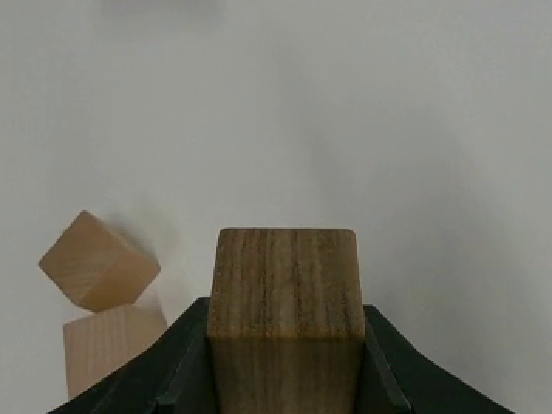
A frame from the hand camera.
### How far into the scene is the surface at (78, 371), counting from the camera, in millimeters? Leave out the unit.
224

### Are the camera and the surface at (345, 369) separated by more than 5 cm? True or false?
True

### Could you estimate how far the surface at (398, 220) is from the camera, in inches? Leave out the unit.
9.3

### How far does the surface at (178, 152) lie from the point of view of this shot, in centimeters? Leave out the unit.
28.5

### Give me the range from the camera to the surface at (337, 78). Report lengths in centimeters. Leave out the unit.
27.2

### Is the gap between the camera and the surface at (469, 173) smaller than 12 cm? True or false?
False

